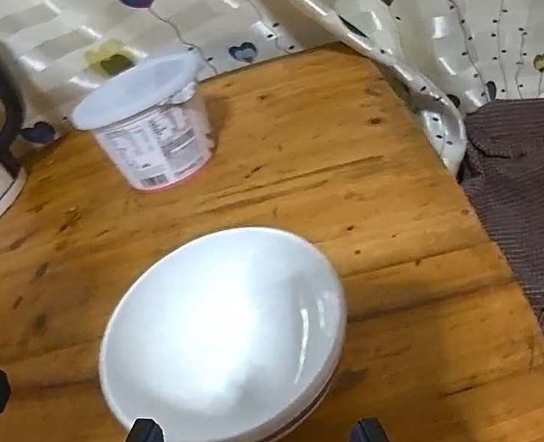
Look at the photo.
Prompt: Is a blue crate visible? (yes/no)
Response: no

